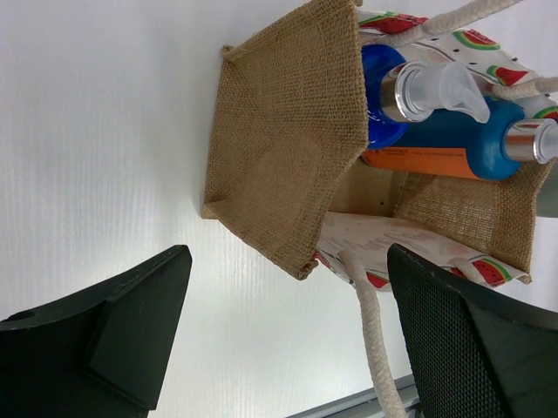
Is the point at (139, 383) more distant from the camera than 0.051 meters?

yep

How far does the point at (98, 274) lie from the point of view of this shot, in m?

Its depth is about 0.256 meters.

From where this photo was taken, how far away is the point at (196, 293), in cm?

Depth: 29.5 centimeters.

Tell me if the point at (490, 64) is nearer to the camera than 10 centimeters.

nope

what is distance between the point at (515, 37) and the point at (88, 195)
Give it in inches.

Close to 20.4 inches.

